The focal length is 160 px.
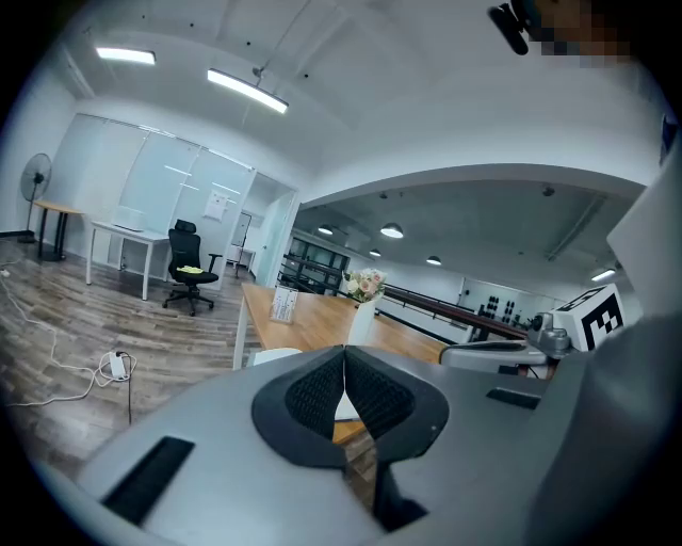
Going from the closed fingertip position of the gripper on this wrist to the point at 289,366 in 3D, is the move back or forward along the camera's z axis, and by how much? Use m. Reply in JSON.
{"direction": "back", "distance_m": 0.037}

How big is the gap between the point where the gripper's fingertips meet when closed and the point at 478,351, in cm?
12.9

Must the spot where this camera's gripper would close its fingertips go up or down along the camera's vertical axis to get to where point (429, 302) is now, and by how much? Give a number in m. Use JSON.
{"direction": "down", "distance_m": 0.192}

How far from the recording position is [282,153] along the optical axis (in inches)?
109.52

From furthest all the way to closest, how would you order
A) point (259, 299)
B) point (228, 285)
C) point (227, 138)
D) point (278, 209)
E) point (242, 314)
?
point (278, 209) > point (228, 285) > point (227, 138) > point (242, 314) > point (259, 299)

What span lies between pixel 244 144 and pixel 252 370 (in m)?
3.712

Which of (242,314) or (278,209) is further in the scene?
(278,209)

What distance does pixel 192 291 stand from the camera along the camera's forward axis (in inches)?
67.25

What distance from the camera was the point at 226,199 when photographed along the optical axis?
7.839 feet

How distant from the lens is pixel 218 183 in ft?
7.309

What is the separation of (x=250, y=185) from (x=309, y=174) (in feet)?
4.303

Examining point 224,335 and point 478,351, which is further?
point 224,335

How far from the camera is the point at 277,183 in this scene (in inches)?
119.49

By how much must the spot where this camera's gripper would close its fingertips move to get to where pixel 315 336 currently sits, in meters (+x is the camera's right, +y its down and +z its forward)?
(-0.108, 0.205, 0.490)

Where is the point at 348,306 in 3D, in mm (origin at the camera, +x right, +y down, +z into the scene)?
(58, 285, 1250)

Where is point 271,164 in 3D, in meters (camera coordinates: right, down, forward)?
(-1.394, -2.098, 2.711)

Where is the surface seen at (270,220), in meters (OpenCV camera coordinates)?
(-1.873, -1.321, 3.926)

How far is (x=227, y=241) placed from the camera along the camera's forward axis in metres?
2.560

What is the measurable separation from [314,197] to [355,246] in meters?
2.743

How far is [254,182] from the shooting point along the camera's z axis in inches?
117.95

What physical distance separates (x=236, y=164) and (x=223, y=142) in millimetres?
497

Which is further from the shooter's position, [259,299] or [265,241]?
[265,241]

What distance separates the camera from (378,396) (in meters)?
0.071

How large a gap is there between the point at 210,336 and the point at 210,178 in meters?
2.572

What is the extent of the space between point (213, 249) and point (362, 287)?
3.018 meters

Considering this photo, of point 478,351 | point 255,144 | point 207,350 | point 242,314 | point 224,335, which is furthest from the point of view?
point 255,144

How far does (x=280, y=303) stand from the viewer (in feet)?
2.105
